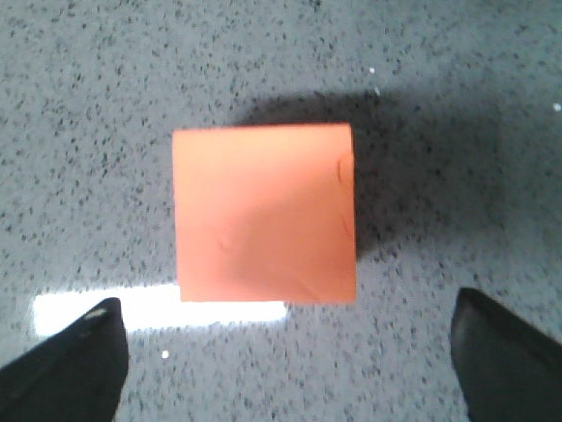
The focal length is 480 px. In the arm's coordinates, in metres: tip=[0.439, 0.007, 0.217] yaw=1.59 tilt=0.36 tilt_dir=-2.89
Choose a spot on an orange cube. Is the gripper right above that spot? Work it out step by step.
Orange cube: at (266, 224)
Where the gripper would land: (310, 290)
Gap right in the image ≈ -0.015 m
Gap up in the image ≈ 0.022 m
Image right, in the arm's axes = (cos(yaw), sin(yaw)) = (cos(1.59), sin(1.59)) = (-0.019, 1.000)
Image up, in the arm's axes = (-sin(yaw), cos(yaw)) = (-1.000, -0.019)
Move = gap right × image right + gap up × image up = -0.015 × (-0.019, 1.000) + 0.022 × (-1.000, -0.019) = (-0.022, -0.015) m
Target = tip + move = (0.439, 0.007) + (-0.022, -0.015) = (0.417, -0.008) m
Distance to move = √((-0.022)² + (-0.015)²) = 0.027 m
Lined up (within 0.02 m)? 0.027 ≥ 0.02, so no
